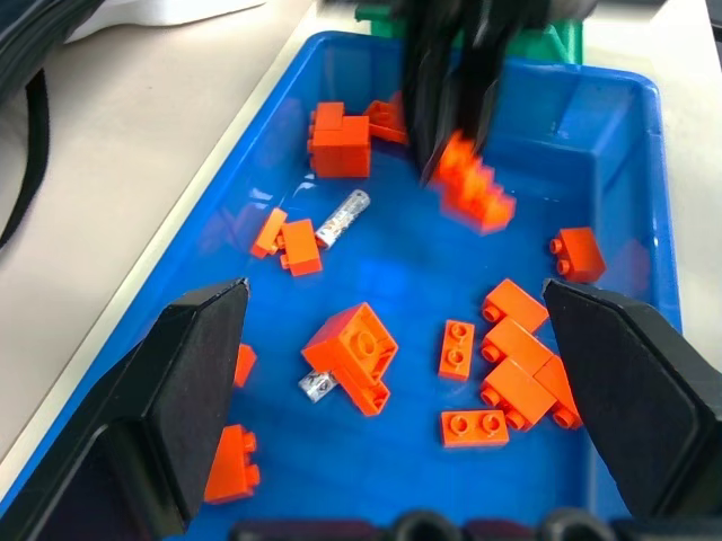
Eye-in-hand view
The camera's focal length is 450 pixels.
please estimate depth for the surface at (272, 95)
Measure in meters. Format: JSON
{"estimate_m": 0.268}

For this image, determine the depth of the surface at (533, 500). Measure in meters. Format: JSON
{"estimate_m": 0.194}

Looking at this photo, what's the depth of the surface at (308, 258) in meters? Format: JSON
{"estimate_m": 0.251}

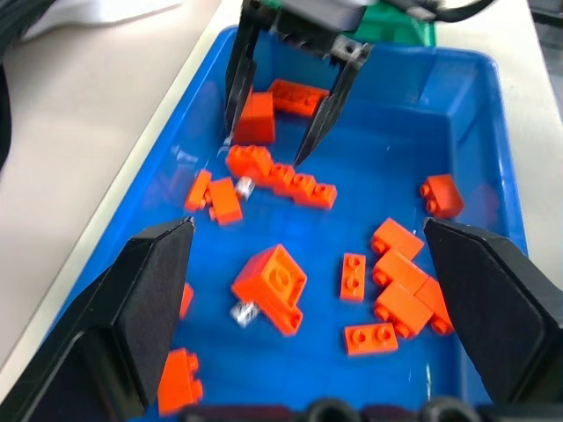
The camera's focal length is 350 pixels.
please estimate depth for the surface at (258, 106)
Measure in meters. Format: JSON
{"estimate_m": 0.275}

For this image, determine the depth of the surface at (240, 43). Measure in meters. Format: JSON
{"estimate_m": 0.234}

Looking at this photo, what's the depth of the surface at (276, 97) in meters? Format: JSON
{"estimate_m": 0.309}

